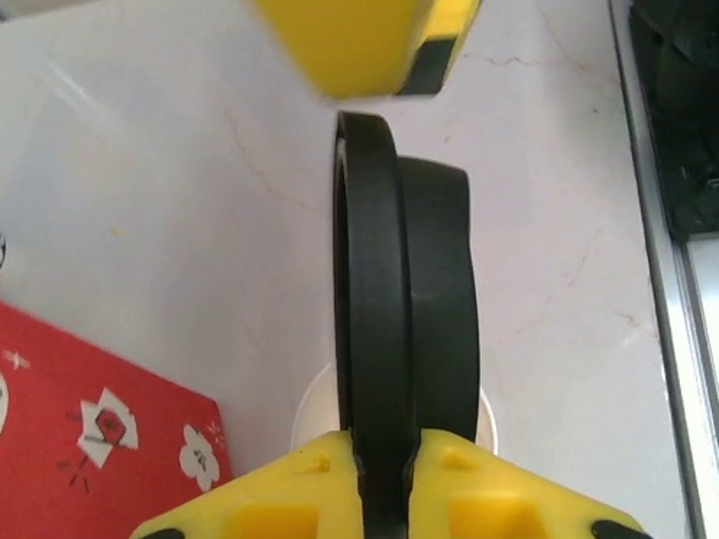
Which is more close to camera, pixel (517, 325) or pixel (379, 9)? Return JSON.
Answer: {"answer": "pixel (379, 9)"}
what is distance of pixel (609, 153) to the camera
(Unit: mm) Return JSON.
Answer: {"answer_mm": 375}
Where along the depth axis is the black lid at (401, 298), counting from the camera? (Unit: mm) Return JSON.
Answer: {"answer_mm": 81}
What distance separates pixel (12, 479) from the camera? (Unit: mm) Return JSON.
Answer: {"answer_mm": 203}
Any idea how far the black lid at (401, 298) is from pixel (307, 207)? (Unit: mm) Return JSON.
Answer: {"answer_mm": 361}
